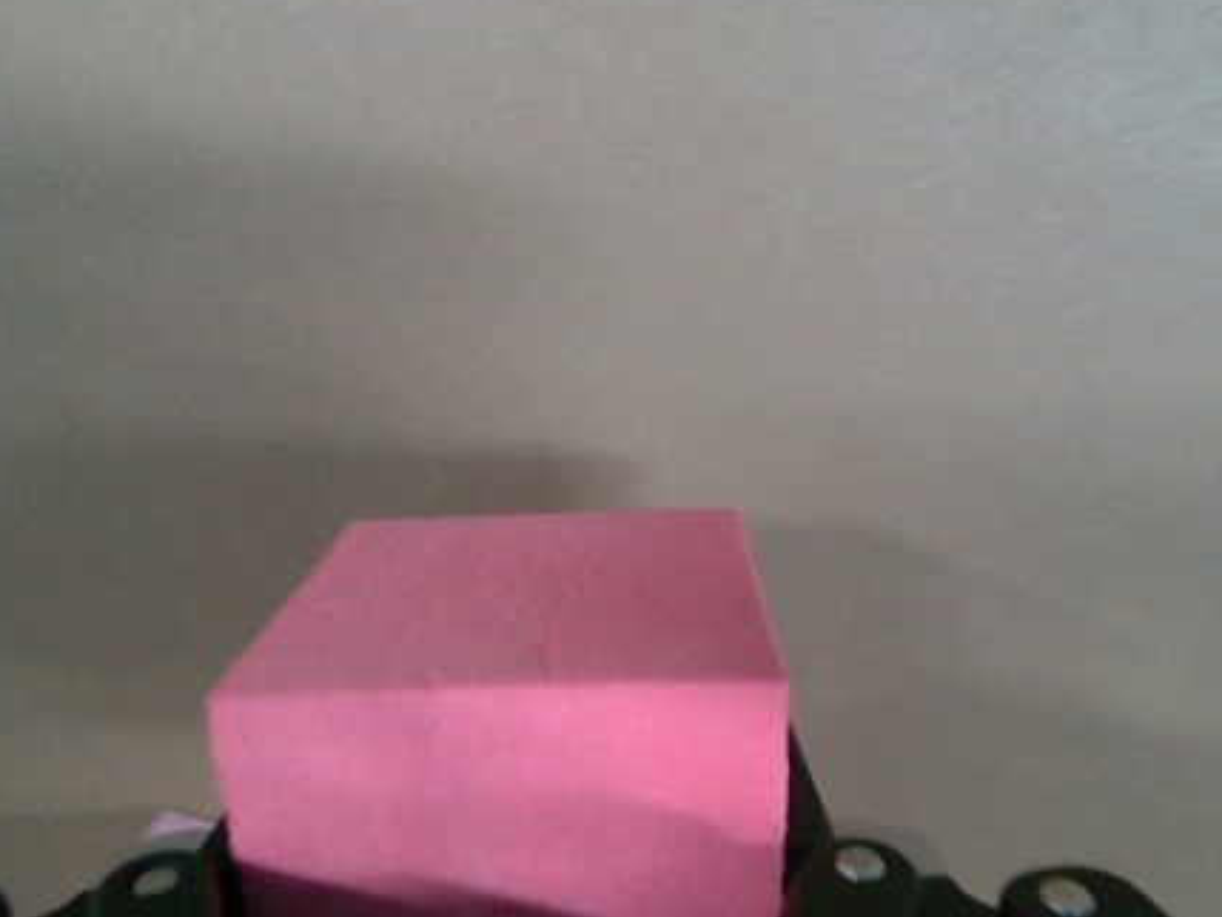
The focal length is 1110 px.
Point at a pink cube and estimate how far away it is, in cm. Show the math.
Pixel: (502, 767)
Opposite edges: (217, 770), (784, 770)
Apparent size = 784 - 217 = 567 px
True size ≈ 5.8 cm
Distance from the camera = focal length × true size / apparent size = 1110 × 5.8 / 567 = 11.4 cm
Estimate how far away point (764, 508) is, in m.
0.210
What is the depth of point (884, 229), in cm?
19.8
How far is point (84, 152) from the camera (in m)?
0.206
